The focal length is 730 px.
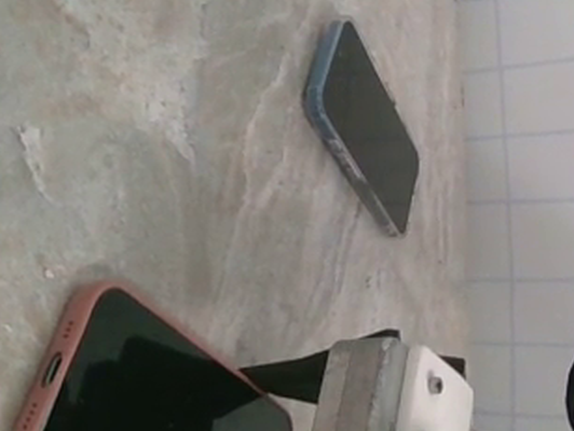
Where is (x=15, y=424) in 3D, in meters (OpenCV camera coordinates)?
(-0.082, 0.064, 0.235)

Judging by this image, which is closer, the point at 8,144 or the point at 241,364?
the point at 8,144

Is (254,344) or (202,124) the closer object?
(202,124)

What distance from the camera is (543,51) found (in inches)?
27.90

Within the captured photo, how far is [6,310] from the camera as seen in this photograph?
0.236 metres

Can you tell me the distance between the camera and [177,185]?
31.0cm

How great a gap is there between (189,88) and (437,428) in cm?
17.7

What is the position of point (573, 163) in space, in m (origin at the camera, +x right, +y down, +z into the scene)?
(0.282, -0.052, 0.691)

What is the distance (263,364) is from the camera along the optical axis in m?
0.358

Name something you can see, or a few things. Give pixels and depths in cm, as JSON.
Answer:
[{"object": "cased phone", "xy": [157, 424], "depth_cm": 27.9}, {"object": "blue-edged slab", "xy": [366, 125], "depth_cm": 45.0}]

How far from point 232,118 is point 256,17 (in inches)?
2.30

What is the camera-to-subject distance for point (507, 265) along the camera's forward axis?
0.719 meters

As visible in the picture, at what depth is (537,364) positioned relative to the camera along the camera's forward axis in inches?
27.59

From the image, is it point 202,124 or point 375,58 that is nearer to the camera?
point 202,124

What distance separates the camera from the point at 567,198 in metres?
0.692

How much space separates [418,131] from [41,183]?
0.369 meters

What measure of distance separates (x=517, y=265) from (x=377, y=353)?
53.1 centimetres

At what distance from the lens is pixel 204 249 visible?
1.059ft
